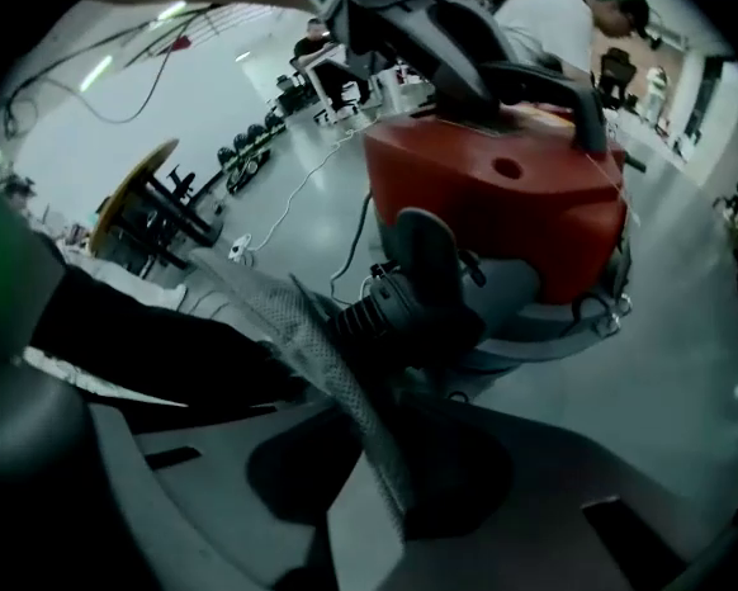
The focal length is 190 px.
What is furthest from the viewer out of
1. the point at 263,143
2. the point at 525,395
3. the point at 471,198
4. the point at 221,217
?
the point at 263,143

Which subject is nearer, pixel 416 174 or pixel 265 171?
pixel 416 174

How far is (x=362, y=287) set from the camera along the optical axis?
24.00 inches

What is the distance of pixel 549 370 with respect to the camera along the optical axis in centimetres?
34.4

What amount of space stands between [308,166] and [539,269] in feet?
5.231

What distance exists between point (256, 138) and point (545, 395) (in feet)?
14.555

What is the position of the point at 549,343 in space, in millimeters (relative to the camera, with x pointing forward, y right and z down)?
(114, 144, 37)

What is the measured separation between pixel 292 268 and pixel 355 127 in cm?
159.6

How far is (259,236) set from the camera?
99.3cm

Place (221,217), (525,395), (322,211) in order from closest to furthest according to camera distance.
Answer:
(525,395)
(322,211)
(221,217)

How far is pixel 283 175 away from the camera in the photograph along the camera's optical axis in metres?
1.347

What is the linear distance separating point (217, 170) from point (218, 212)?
2.161 m

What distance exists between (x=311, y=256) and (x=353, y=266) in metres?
0.211

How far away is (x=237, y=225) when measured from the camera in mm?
1208

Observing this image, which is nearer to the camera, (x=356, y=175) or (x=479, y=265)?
(x=479, y=265)

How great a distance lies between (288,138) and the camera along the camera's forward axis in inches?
83.04

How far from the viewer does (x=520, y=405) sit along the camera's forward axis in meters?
0.340

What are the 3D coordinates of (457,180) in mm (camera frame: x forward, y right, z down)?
(78, 41, -55)

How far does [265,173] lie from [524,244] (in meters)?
2.208

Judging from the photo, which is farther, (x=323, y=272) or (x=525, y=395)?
(x=323, y=272)

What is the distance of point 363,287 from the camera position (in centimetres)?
60.8

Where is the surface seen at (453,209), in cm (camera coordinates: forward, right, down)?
(8.8, 4.2, -4.4)

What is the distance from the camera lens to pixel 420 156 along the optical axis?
8.7 centimetres
